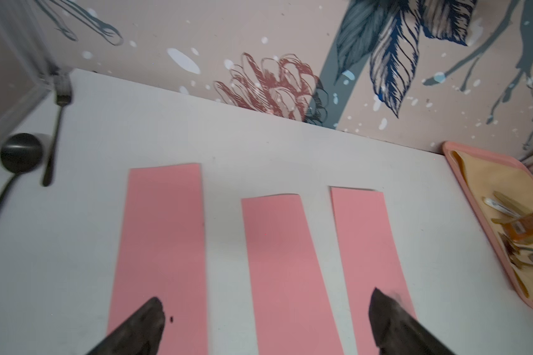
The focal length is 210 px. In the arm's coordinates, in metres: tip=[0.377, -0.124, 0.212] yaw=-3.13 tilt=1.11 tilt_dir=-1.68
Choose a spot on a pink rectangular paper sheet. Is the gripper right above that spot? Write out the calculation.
Pink rectangular paper sheet: at (366, 243)
Going straight down, the gripper lands at: (228, 333)
Offset right in the picture ≈ 0.219 m
Offset up in the picture ≈ 0.121 m
Picture right, in the arm's axes = (cos(yaw), sin(yaw)) = (cos(-3.13), sin(-3.13)) = (-1.000, -0.012)
Picture up, in the arm's axes = (-sin(yaw), cos(yaw)) = (0.012, -1.000)
Move = offset right · picture right + offset up · picture up = 0.219 · (-1.000, -0.012) + 0.121 · (0.012, -1.000) = (-0.218, -0.124) m
New position = tip + move = (0.377, -0.124) + (-0.218, -0.124) = (0.159, -0.248) m
Distance to move = √((-0.218)² + (-0.124)²) = 0.251 m
Lined up (within 0.02 m)? 0.251 ≥ 0.02, so no
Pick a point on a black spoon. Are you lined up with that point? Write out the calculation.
Black spoon: at (21, 150)
Going straight down, the gripper lands at: (228, 333)
Offset right in the picture ≈ -0.302 m
Offset up in the picture ≈ 0.192 m
Picture right, in the arm's axes = (cos(yaw), sin(yaw)) = (cos(-3.13), sin(-3.13)) = (-1.000, -0.012)
Picture up, in the arm's axes = (-sin(yaw), cos(yaw)) = (0.012, -1.000)
Move = offset right · picture right + offset up · picture up = -0.302 · (-1.000, -0.012) + 0.192 · (0.012, -1.000) = (0.304, -0.188) m
New position = tip + move = (0.377, -0.124) + (0.304, -0.188) = (0.681, -0.312) m
Distance to move = √(0.304² + (-0.188)²) = 0.357 m
Lined up (within 0.02 m)? 0.357 ≥ 0.02, so no
